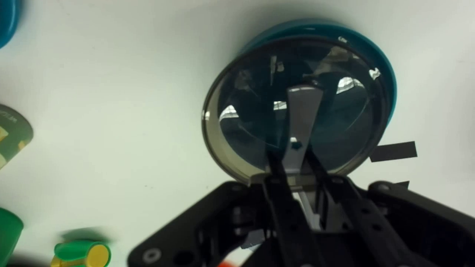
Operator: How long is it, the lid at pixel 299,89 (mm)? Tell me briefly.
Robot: close to 108 millimeters
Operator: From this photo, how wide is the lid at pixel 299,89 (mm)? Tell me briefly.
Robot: Just about 76 millimeters.
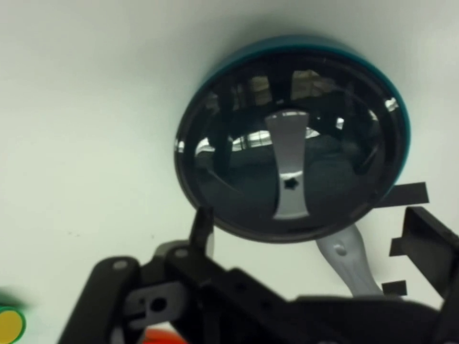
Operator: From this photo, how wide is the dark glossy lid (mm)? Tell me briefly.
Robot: Just about 117 millimeters.
